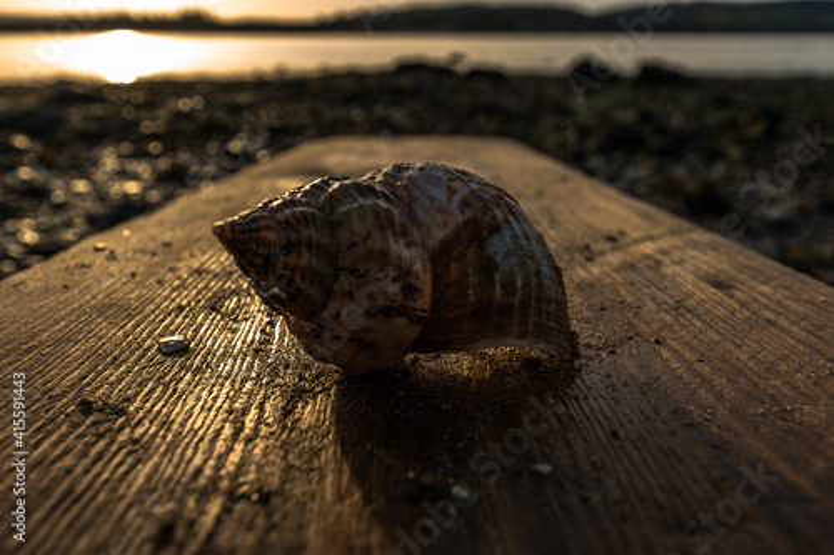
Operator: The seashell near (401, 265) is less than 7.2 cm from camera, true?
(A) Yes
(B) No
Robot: (B) No
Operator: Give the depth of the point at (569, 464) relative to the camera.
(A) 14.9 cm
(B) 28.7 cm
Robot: (A) 14.9 cm
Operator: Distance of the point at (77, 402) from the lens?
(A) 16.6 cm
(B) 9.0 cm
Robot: (A) 16.6 cm
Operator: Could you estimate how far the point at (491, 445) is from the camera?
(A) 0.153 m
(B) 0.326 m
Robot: (A) 0.153 m
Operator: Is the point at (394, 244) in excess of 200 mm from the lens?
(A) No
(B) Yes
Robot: (A) No
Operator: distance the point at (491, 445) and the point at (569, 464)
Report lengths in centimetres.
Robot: 1.5 cm.
